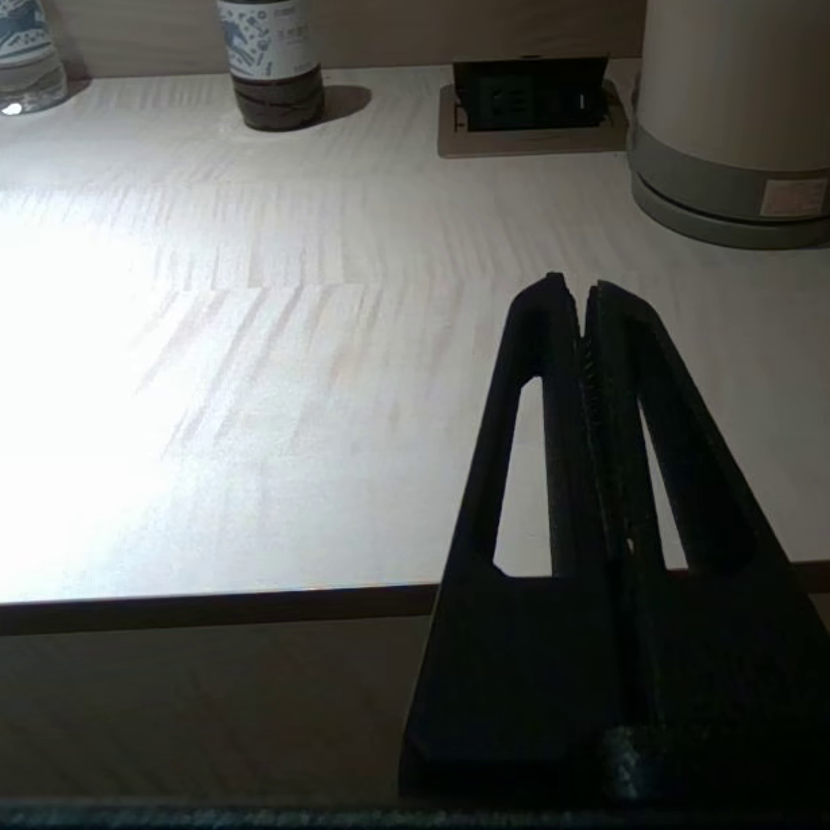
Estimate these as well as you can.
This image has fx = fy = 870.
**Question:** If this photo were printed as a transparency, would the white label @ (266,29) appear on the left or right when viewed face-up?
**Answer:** Left

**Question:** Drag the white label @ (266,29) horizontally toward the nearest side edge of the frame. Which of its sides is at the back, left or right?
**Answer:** Right

